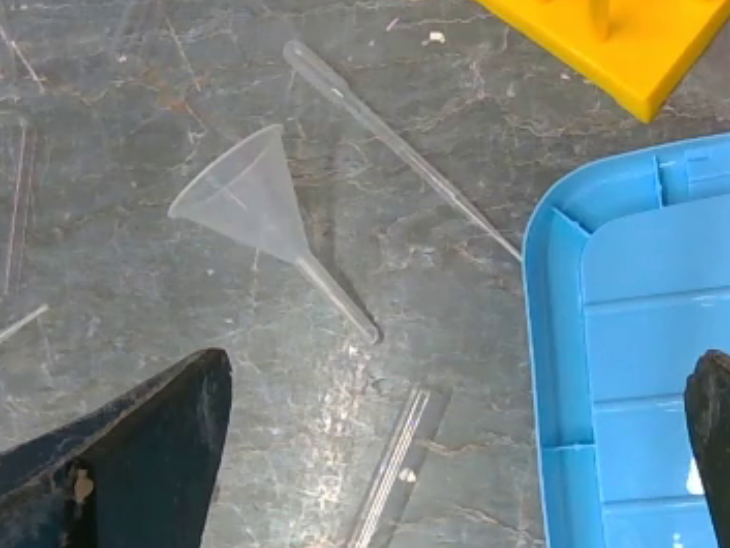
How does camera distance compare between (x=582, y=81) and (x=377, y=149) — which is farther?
(x=377, y=149)

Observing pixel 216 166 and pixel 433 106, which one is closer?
pixel 433 106

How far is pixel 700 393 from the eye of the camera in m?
0.137

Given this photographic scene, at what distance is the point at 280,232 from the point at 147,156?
0.083 meters

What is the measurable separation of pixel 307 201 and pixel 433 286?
0.244 ft

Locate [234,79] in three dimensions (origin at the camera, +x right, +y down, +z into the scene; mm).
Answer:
(-63, -96, 411)

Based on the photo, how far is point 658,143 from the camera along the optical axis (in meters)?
0.345

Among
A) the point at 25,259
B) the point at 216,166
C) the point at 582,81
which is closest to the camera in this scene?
the point at 582,81

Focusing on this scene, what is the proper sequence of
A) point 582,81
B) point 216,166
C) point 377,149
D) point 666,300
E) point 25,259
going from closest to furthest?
point 666,300
point 582,81
point 377,149
point 216,166
point 25,259

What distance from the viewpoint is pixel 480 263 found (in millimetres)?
363

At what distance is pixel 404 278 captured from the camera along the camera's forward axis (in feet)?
1.224

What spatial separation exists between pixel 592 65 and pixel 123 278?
247 mm

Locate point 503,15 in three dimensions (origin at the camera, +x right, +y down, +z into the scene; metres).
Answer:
(0.064, -0.119, 0.368)

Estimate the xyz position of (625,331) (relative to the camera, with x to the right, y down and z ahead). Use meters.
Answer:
(0.110, 0.024, 0.332)

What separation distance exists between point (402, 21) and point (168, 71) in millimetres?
123

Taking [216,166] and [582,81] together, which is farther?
[216,166]

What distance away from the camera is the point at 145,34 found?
0.430 m

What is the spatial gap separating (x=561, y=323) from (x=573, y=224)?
0.043 meters

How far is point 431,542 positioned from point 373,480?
0.037 m

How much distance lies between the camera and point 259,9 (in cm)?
41.2

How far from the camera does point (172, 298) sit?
40.7 centimetres

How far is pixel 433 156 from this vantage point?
37.6cm

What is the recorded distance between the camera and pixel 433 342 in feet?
1.199
